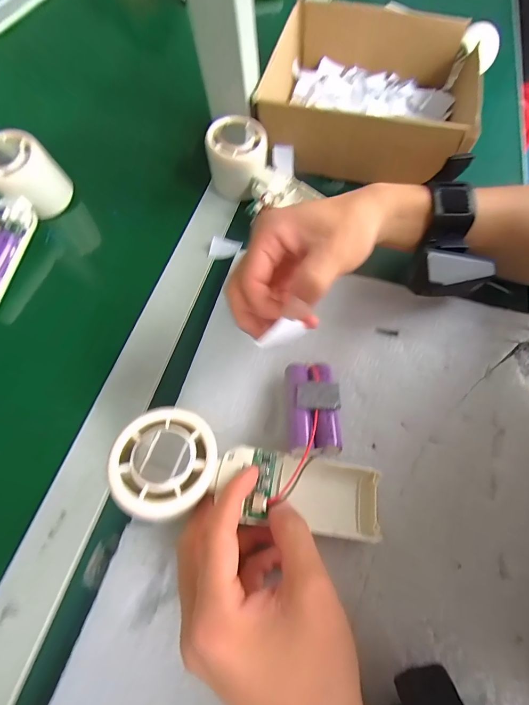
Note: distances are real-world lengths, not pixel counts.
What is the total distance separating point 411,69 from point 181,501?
0.526m

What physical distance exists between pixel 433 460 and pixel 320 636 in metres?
0.135

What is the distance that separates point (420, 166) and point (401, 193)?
0.130 metres

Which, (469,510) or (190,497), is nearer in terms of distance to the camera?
(190,497)

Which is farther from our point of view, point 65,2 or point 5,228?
point 65,2

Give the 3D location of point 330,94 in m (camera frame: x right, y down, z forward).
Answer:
(0.080, -0.298, 0.373)

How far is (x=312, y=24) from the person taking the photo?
38.3 centimetres

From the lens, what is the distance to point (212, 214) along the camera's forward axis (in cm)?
35.2

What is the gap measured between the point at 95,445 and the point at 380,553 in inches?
8.40

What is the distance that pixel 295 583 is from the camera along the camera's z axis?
16.9cm

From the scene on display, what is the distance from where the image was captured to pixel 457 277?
0.237 metres

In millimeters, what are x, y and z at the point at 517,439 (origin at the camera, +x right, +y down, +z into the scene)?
(189, 64, 232)

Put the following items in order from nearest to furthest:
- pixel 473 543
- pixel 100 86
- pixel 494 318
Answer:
1. pixel 473 543
2. pixel 494 318
3. pixel 100 86

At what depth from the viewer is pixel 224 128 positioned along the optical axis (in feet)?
1.057

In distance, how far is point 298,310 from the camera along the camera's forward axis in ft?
0.679

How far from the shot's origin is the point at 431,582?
0.679ft

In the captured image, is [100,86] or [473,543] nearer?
[473,543]

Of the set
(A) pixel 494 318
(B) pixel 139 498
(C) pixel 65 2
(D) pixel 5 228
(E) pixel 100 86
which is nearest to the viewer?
(B) pixel 139 498

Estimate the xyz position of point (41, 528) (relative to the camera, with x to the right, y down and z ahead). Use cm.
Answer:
(-14.3, 11.6, 25.0)

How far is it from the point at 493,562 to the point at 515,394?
121 millimetres

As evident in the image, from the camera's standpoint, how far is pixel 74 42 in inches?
43.66

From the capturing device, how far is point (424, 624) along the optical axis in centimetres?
20.0
